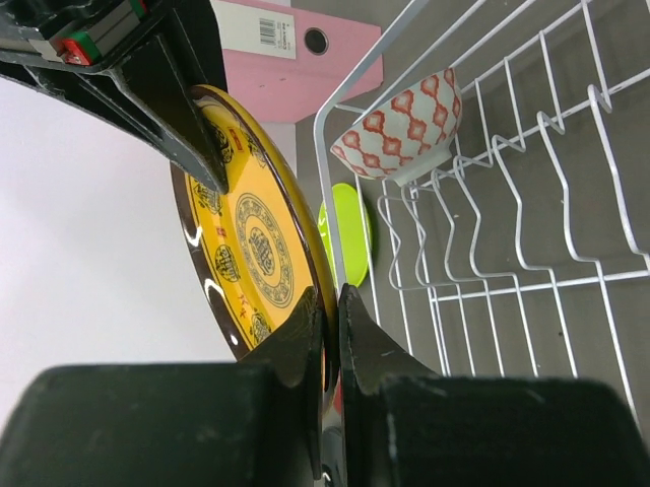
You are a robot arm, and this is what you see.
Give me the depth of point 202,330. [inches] 26.5 in.
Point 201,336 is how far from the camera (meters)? 0.674 m.
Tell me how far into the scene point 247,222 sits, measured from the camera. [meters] 0.194 m.
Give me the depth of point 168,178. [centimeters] 63.8 cm.
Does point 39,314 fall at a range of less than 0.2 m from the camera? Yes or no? No.
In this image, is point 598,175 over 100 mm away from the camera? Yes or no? Yes.
